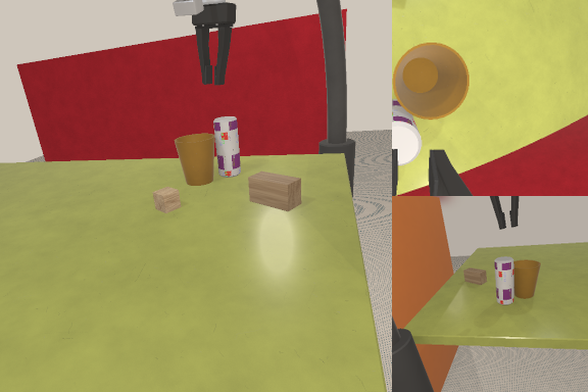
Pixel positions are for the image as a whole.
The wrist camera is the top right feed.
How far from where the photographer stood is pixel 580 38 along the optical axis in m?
0.472

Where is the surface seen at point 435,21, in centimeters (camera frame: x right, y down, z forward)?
(-8.2, -12.6, 31.8)

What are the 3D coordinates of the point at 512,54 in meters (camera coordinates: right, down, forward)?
(0.045, -0.082, 0.392)

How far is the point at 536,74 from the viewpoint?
42.5cm

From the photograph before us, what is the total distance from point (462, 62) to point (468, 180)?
0.768 m

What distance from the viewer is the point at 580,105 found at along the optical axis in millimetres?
510

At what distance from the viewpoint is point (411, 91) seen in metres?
0.313

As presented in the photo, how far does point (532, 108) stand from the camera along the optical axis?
0.437 metres

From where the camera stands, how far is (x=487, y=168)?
961 mm

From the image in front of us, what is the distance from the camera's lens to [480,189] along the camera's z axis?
0.821 m

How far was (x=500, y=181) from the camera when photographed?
85.4cm

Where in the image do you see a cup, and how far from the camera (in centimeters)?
[430, 81], 32.8 centimeters

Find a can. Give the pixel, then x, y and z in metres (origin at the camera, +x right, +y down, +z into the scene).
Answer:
(397, 132), at (-0.094, 0.035, 0.194)
